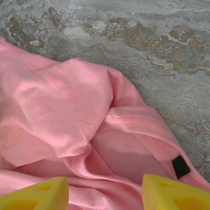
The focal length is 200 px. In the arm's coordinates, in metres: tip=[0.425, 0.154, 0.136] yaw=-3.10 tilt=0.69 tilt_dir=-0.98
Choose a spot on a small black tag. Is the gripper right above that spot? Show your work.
Small black tag: at (180, 166)
Where the gripper would land: (151, 158)
Offset right in the picture ≈ 0.028 m
Offset up in the picture ≈ -0.006 m
Picture right, in the arm's axes = (cos(yaw), sin(yaw)) = (cos(-3.10), sin(-3.10)) = (-0.999, -0.042)
Picture up, in the arm's axes = (-sin(yaw), cos(yaw)) = (0.042, -0.999)
Move = offset right × picture right + offset up × picture up = 0.028 × (-0.999, -0.042) + (-0.006) × (0.042, -0.999) = (-0.028, 0.005) m
Target = tip + move = (0.425, 0.154) + (-0.028, 0.005) = (0.397, 0.159) m
Distance to move = √((-0.028)² + 0.005²) = 0.028 m
Lined up (within 0.02 m)? 0.028 ≥ 0.02, so no
